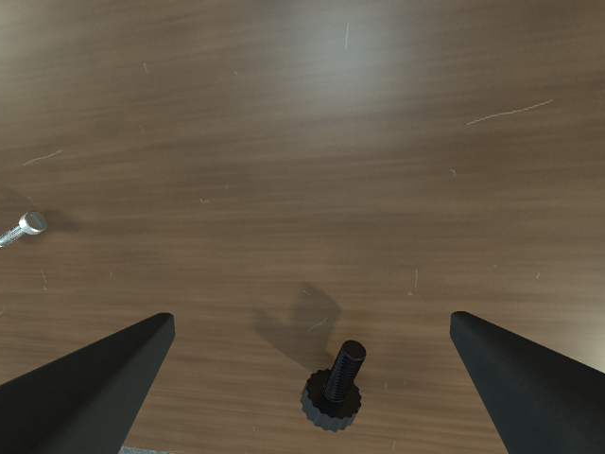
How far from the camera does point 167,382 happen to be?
27.1 cm

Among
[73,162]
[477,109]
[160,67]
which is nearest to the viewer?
[477,109]

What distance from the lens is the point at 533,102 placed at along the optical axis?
14.8 cm

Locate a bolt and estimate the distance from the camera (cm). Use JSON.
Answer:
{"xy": [333, 392], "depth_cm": 20.8}

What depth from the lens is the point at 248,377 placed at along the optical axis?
249 millimetres

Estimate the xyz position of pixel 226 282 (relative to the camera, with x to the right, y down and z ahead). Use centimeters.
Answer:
(-3.8, 2.8, 22.2)

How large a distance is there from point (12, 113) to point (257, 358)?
6.71 inches

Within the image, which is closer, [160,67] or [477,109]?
[477,109]

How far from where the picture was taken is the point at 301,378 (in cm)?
23.8

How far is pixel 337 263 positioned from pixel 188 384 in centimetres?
13.3

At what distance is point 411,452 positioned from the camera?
0.240 meters

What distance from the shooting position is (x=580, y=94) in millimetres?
143

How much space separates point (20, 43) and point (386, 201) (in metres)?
0.171

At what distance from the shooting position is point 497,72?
0.147 meters

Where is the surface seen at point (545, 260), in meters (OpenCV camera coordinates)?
(0.096, 0.013, 0.172)

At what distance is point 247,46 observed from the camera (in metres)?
0.167

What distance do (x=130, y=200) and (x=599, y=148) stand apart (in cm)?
19.7
